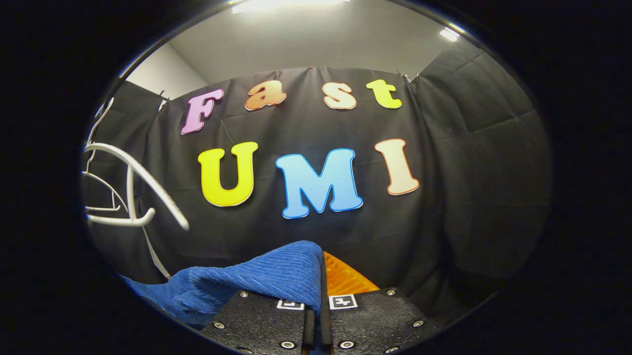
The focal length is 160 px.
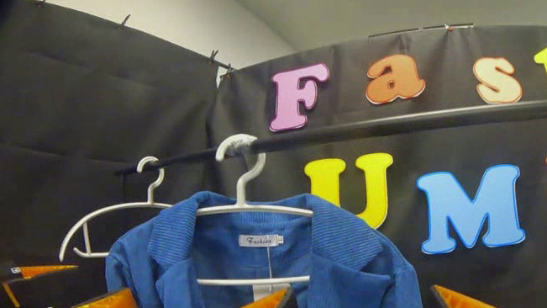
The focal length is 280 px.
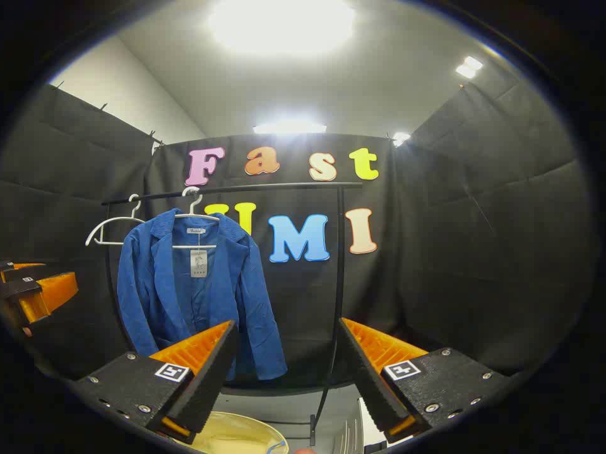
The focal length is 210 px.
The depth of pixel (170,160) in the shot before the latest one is 42.4 cm.
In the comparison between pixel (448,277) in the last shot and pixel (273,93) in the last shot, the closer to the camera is pixel (448,277) in the last shot.
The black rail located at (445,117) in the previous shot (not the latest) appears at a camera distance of 18.8 cm.
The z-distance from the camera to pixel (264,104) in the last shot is 226.1 cm.
